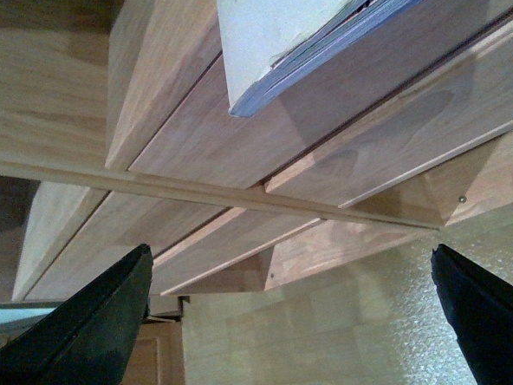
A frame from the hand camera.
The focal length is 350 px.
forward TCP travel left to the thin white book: 1.8 in
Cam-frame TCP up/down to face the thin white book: up
